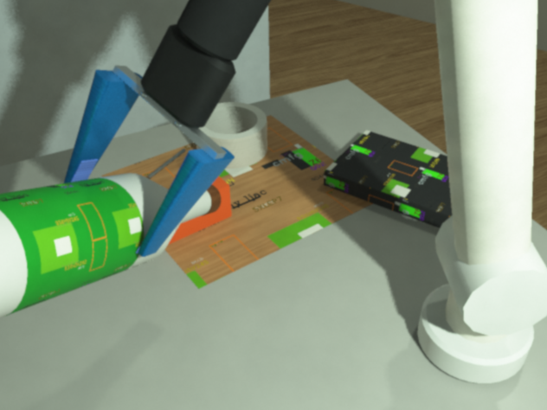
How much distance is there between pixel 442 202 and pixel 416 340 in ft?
0.683

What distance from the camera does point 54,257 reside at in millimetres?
389

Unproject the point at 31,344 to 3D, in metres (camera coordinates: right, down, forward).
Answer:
(-0.240, 0.139, 0.616)

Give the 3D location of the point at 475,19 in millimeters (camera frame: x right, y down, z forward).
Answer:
(123, -113, 370)

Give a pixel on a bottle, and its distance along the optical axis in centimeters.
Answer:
(52, 241), 38.8 centimeters

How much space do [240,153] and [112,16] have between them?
0.486 m

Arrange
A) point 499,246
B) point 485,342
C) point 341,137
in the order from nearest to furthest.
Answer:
point 499,246 → point 485,342 → point 341,137

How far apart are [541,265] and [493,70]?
0.193 metres

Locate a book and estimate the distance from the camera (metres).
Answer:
(394, 177), 0.794 metres

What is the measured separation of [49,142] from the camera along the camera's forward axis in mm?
1230

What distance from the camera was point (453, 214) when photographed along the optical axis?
0.502m

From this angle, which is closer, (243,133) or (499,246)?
(499,246)

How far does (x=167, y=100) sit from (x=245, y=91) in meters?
0.970

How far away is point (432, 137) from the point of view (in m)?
2.532

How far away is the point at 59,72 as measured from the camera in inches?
45.77

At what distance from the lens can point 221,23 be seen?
1.282ft

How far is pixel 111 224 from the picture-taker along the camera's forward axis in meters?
0.436

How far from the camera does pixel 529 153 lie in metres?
0.441

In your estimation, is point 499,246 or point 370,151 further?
point 370,151
